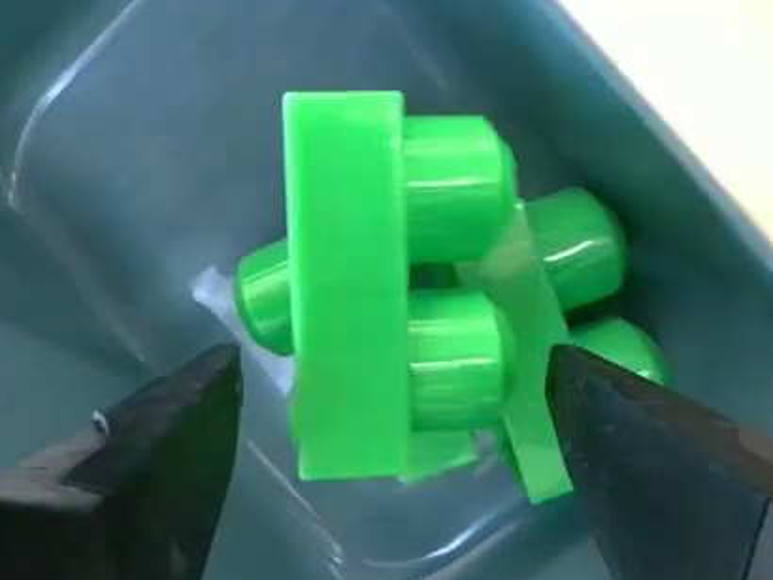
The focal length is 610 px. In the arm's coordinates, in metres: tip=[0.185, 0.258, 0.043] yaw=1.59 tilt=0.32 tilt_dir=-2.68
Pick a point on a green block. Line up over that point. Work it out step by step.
Green block: at (347, 283)
Going straight down, the gripper lands at: (408, 376)
Offset right in the picture ≈ -0.009 m
Offset up in the picture ≈ 0.017 m
Picture right, in the arm's axes = (cos(yaw), sin(yaw)) = (cos(1.59), sin(1.59)) = (-0.019, 1.000)
Picture up, in the arm's axes = (-sin(yaw), cos(yaw)) = (-1.000, -0.019)
Move = offset right × picture right + offset up × picture up = -0.009 × (-0.019, 1.000) + 0.017 × (-1.000, -0.019) = (-0.017, -0.009) m
Target = tip + move = (0.185, 0.258) + (-0.017, -0.009) = (0.168, 0.249) m
Distance to move = √((-0.017)² + (-0.009)²) = 0.019 m
Lined up before the move (within 0.02 m)? 0.019 < 0.02, so yes
